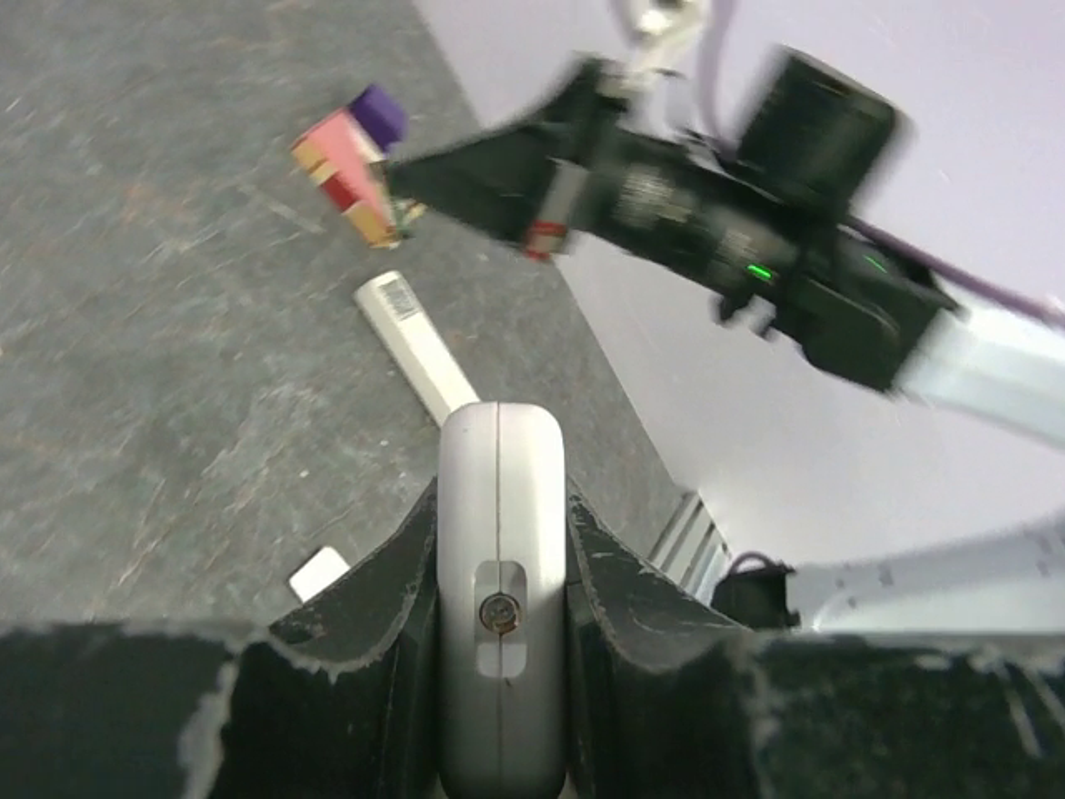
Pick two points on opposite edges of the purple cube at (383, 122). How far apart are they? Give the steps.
Real size ≈ 4.5 cm
Edge pixels: (359, 95), (399, 139)
Size in pixels = √((399 - 359)² + (139 - 95)²) = 59 px
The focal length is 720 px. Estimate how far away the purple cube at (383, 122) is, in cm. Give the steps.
Distance = focal length × real size / size in pixels = 720 × 4.5 / 59 = 54.9 cm
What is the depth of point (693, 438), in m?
0.83
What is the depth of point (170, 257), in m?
0.40
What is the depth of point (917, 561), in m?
0.47
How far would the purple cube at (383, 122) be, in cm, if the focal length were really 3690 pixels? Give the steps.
Distance = focal length × real size / size in pixels = 3690 × 4.5 / 59 = 281.4 cm
